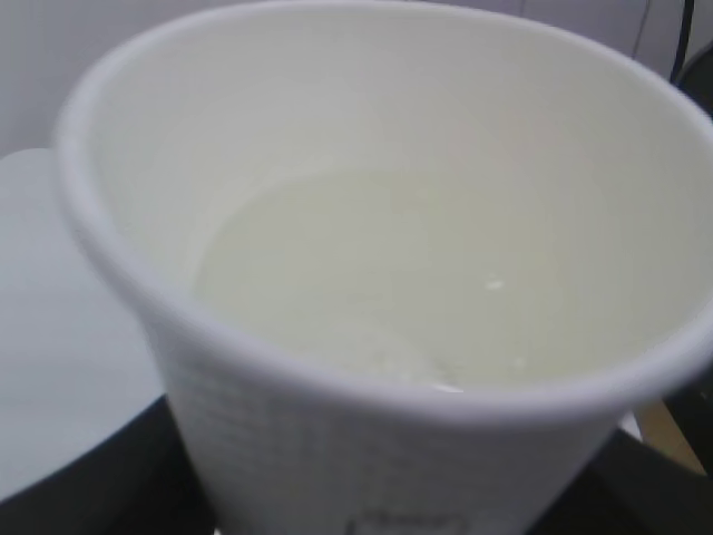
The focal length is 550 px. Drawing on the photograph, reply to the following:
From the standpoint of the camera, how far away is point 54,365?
35.9cm

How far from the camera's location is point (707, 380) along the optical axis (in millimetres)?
322

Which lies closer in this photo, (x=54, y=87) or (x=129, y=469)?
(x=129, y=469)

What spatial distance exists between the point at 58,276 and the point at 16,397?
4.37 inches

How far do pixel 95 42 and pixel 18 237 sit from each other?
0.654 feet

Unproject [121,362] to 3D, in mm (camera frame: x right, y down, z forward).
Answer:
(-154, 74, 362)

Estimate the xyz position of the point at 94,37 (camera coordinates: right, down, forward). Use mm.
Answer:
(-248, -200, 522)

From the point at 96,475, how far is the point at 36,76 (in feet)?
1.84

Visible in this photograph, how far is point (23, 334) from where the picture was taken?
0.38 m

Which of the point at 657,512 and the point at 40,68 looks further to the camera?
the point at 40,68

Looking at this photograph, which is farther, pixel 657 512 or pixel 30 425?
pixel 30 425

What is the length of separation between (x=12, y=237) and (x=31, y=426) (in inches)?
7.89

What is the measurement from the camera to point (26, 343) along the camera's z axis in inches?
14.71

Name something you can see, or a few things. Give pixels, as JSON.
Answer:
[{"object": "water", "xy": [368, 279]}]

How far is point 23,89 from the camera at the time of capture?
0.52m

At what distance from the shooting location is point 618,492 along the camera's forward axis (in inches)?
2.49

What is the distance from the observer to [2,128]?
1.751 feet

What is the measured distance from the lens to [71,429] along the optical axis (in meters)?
0.32
